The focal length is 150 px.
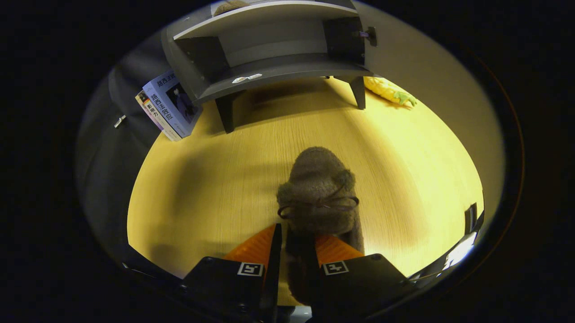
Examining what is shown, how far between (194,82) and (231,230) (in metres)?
0.320

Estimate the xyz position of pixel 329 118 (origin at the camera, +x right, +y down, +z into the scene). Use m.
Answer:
(0.087, -0.124, 0.303)

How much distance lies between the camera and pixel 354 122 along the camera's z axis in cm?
28.6

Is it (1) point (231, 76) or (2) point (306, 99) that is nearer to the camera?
(1) point (231, 76)

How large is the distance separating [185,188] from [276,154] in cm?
21.0

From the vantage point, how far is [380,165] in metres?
0.216

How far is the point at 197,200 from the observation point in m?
0.227

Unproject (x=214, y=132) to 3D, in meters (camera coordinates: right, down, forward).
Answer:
(-0.205, -0.107, 0.346)

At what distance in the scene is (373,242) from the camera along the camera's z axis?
0.486 ft

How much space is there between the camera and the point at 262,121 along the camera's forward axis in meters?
0.333

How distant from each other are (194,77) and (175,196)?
0.290 metres

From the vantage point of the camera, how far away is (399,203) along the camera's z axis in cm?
17.1

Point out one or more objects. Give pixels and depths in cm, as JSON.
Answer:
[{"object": "pale wood-grain tabletop", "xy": [215, 189], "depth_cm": 23.7}, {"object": "yellow toy", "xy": [388, 91], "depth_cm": 26.3}]

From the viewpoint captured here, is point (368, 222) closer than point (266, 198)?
Yes

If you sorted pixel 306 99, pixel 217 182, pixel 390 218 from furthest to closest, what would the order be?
pixel 306 99 > pixel 217 182 > pixel 390 218

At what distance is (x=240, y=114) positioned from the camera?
0.355 m

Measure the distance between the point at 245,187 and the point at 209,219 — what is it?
90 mm

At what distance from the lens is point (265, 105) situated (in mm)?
379
